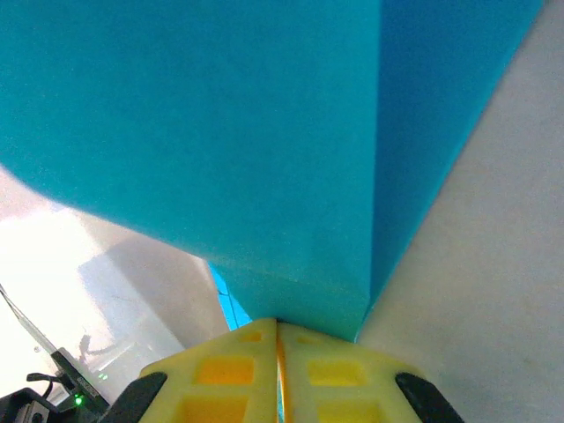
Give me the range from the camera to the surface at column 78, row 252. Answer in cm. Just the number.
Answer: 18.1
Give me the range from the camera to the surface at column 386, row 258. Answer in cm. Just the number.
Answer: 7.5
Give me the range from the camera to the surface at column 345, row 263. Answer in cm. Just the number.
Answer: 8.0
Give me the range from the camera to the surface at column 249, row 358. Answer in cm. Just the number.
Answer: 7.1
